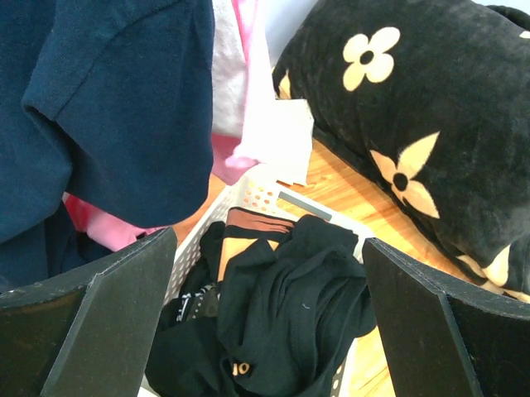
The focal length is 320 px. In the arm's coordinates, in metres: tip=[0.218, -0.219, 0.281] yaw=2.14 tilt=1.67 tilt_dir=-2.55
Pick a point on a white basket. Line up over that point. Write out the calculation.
White basket: at (257, 193)
Spot straight below the gripper: (213, 370)
Error right in the picture ≈ 0.028 m
Error up in the picture ≈ 0.244 m
Picture right, in the arm's axes = (cos(yaw), sin(yaw)) = (cos(2.14), sin(2.14)) = (-0.539, 0.842)
Picture up, in the arm's axes = (-sin(yaw), cos(yaw)) = (-0.842, -0.539)
Move = error right · picture right + error up · picture up = 0.028 · (-0.539, 0.842) + 0.244 · (-0.842, -0.539) = (-0.221, -0.108) m
Goal = tip + move = (0.218, -0.219) + (-0.221, -0.108) = (-0.003, -0.327) m
Distance to move = √((-0.221)² + (-0.108)²) = 0.246 m
Lined up already (within 0.02 m)? 0.246 ≥ 0.02, so no
